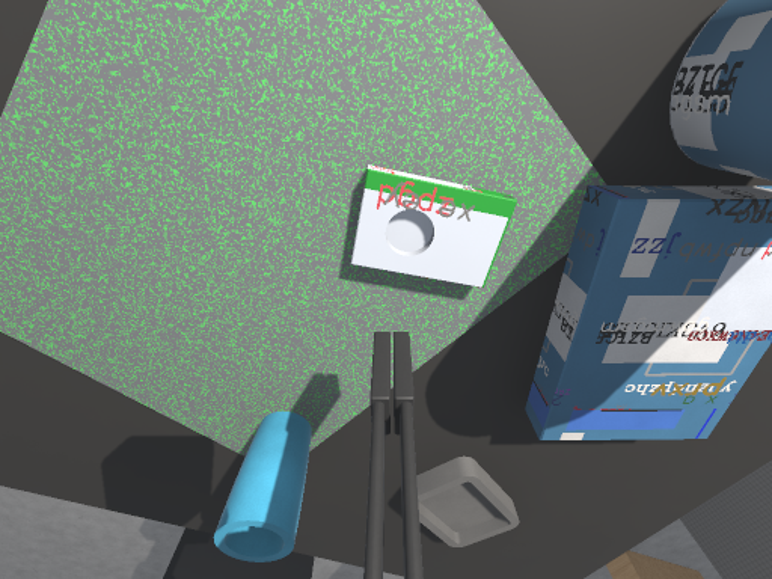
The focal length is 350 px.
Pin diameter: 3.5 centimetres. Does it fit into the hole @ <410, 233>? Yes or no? No
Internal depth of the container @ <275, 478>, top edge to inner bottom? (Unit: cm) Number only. 5.6
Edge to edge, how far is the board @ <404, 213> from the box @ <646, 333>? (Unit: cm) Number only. 3.2
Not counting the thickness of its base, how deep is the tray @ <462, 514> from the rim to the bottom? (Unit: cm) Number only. 0.8
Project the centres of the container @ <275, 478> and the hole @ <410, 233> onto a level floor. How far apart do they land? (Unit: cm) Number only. 15.2
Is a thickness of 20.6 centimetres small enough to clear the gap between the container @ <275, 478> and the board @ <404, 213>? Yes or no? No
